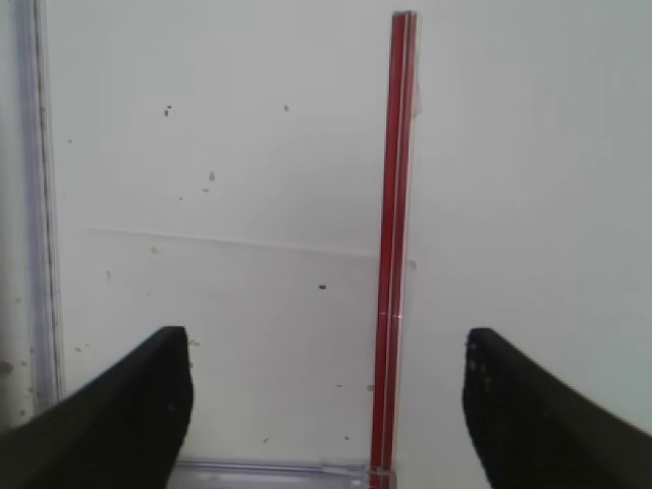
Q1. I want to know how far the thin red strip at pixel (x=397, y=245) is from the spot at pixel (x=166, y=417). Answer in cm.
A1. I get 14.6 cm.

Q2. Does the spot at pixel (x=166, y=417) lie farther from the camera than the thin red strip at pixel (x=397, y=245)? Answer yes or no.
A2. no

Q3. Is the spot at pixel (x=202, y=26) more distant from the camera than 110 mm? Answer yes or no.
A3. yes

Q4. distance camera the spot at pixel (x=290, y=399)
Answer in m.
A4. 0.244 m from the camera.

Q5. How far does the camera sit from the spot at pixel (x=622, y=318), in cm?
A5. 23.2 cm or so.

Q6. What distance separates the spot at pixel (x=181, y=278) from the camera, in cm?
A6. 23.6 cm or so.

